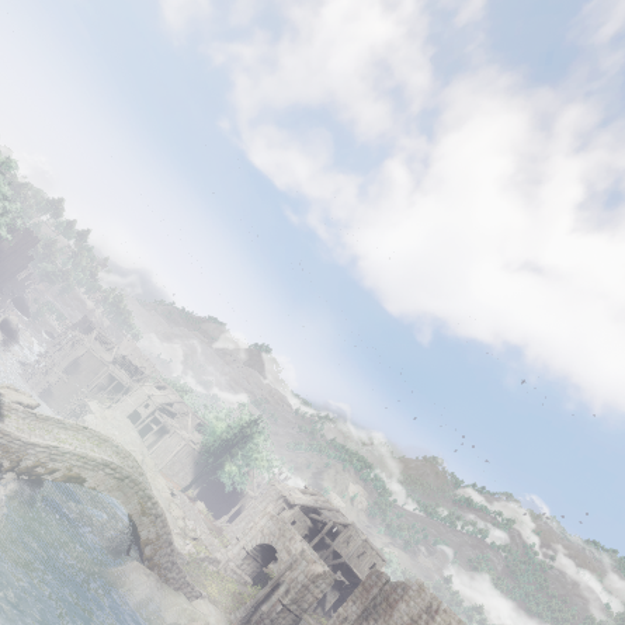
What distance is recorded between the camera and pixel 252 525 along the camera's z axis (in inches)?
1409

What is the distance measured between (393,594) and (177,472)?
3695 centimetres

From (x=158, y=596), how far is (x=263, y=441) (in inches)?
1156

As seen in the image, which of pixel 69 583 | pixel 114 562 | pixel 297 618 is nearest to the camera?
pixel 69 583

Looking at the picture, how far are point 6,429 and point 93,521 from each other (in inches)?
367

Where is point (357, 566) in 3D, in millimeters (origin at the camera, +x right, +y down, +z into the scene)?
(4261, 25248, 42956)

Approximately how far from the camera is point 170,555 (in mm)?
25486

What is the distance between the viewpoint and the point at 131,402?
6743cm

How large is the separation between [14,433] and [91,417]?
36.4m

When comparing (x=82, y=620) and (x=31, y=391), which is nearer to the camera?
(x=82, y=620)

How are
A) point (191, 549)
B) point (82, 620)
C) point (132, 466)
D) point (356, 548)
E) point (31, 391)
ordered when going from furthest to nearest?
1. point (31, 391)
2. point (356, 548)
3. point (191, 549)
4. point (132, 466)
5. point (82, 620)

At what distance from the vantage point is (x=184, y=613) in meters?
23.9

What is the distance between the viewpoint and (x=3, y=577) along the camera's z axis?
615 inches

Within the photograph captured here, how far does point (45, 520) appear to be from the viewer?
22.2 metres

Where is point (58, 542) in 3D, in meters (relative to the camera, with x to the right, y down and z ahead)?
(-13.49, 12.21, 21.56)

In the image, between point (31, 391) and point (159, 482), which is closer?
point (159, 482)

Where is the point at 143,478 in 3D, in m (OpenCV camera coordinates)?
(-11.10, 10.89, 27.56)

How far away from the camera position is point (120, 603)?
2137 centimetres

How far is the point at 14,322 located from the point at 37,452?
4292 cm

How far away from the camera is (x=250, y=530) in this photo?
35.2m

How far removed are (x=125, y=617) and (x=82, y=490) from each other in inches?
496

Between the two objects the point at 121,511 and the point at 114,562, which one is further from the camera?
the point at 121,511

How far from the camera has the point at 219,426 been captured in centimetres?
5438
